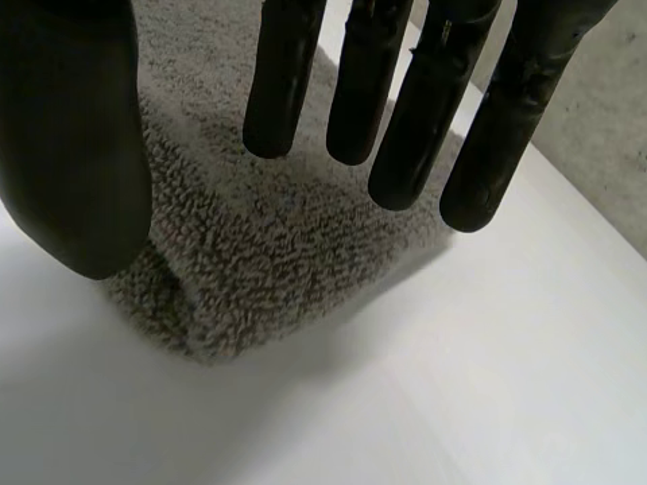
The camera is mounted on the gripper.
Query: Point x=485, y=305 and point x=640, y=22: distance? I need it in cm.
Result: Best guess: 49.5 cm.
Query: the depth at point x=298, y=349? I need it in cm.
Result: Estimated at 18.4 cm.
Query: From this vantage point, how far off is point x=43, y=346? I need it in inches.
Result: Close to 5.3 in.
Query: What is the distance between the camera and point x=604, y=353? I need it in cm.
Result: About 34.3 cm from the camera.
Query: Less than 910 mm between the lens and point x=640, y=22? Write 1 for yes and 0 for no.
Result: 1
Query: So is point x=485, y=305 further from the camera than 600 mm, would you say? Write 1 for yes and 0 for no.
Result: 0
